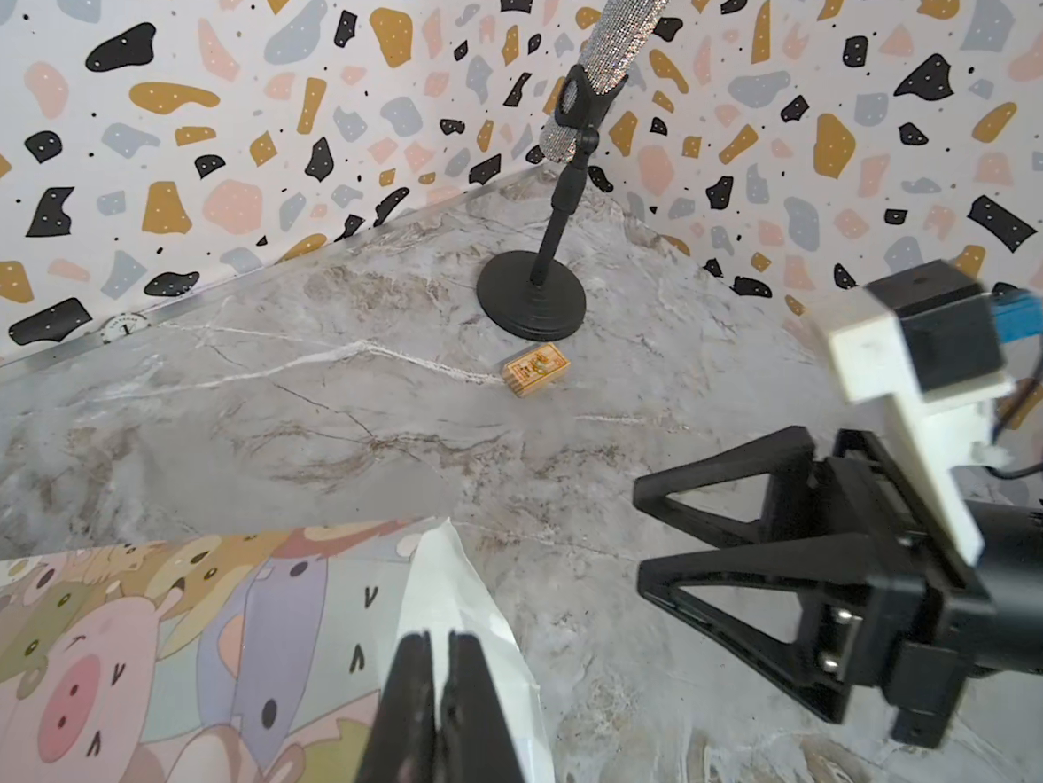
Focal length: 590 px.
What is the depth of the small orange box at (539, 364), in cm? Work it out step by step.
True span ≈ 6.2 cm
Opposite edges: (506, 385), (561, 352)
Apparent span = √((561 − 506)² + (385 − 352)²) = 64 px
Distance = focal length × true span ÷ apparent span = 590 × 6.2 ÷ 64 = 57.2 cm
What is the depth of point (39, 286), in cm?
47.3
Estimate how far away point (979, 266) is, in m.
0.57
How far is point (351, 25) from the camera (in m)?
0.51
